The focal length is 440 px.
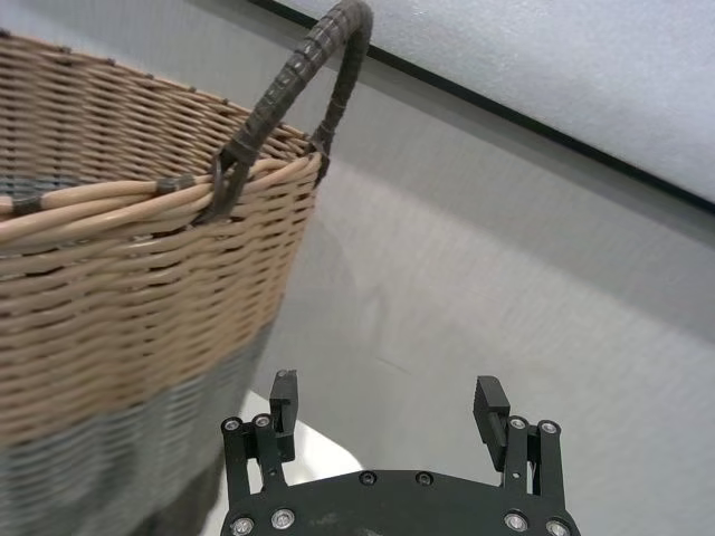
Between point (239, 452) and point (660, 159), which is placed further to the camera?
point (660, 159)

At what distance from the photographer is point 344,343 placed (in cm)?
63.3

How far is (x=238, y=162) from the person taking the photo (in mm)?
169

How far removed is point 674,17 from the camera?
0.39 metres

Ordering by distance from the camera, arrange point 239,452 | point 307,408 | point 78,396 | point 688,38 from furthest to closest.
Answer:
point 307,408, point 688,38, point 78,396, point 239,452

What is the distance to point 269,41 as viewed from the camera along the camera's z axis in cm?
50.4

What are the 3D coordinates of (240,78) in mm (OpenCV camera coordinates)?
(-141, -232, 529)

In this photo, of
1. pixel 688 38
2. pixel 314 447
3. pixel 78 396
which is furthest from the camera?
pixel 314 447

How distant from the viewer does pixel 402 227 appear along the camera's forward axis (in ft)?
1.79

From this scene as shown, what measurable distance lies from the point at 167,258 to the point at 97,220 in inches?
1.40

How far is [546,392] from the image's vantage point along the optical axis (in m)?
0.58

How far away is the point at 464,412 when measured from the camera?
2.050 ft

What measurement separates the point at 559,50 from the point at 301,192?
322 millimetres

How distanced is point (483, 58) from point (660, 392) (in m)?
0.45

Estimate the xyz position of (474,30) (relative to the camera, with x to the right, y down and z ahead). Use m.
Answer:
(0.115, -0.237, 0.431)

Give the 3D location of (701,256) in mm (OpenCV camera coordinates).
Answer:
(369, -15, 469)

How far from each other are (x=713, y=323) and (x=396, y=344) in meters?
0.37

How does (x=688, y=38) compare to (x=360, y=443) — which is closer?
(x=688, y=38)

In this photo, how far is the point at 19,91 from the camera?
0.38 meters

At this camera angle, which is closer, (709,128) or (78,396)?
(78,396)

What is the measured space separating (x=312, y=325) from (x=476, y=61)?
1.295ft

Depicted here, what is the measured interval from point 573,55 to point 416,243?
0.26 metres

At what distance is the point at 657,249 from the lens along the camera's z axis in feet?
1.57
